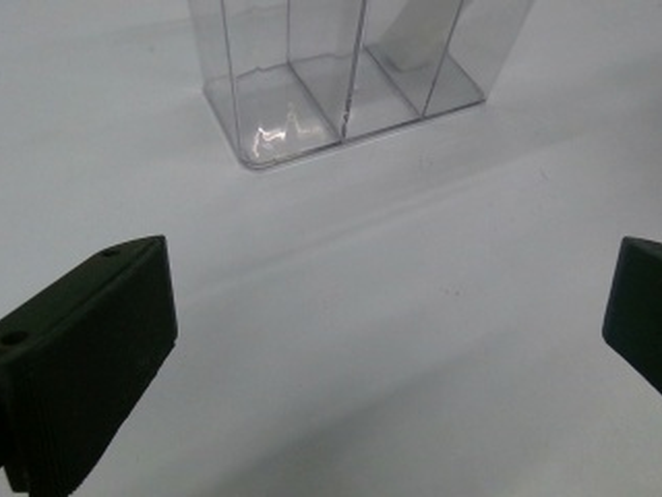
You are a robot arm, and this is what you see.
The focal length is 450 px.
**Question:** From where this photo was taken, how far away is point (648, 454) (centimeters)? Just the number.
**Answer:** 13.5

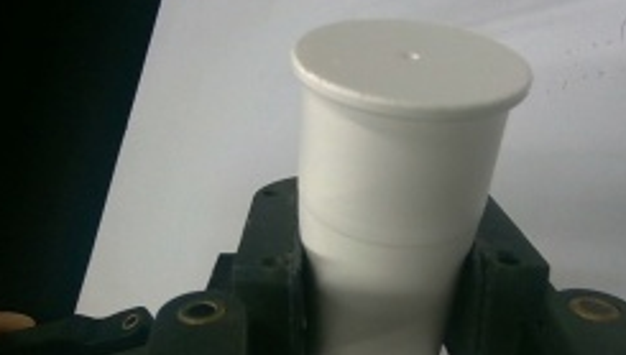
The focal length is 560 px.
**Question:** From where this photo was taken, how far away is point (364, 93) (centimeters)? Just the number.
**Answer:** 6.2

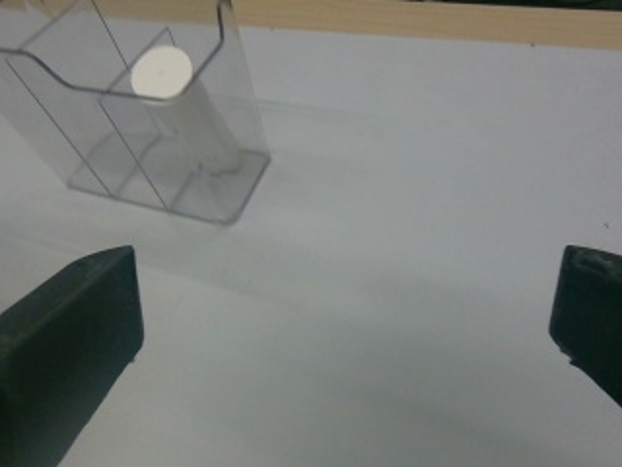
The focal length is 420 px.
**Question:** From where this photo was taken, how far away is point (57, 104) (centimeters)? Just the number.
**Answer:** 19.3

